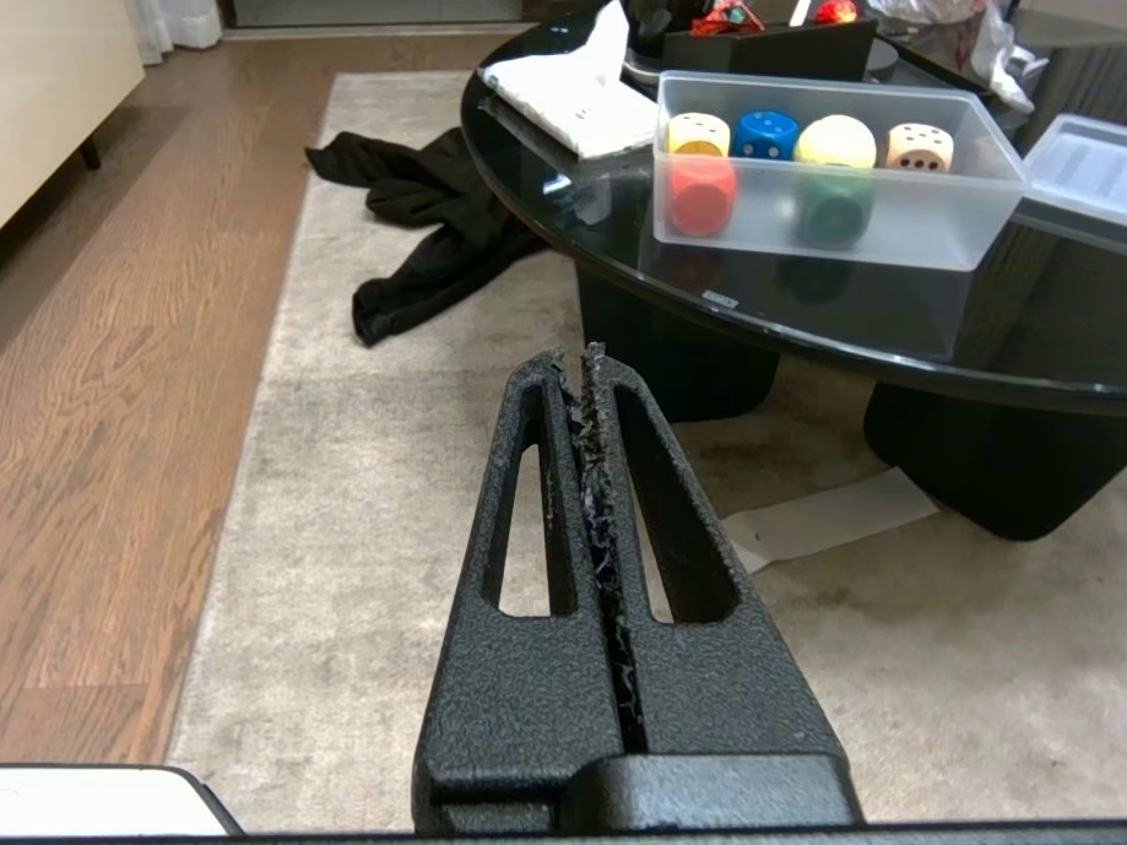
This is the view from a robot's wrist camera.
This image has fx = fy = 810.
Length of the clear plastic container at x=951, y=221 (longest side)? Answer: 245 mm
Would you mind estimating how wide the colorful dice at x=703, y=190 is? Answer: 48 mm
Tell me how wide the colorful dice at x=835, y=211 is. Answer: 49 mm
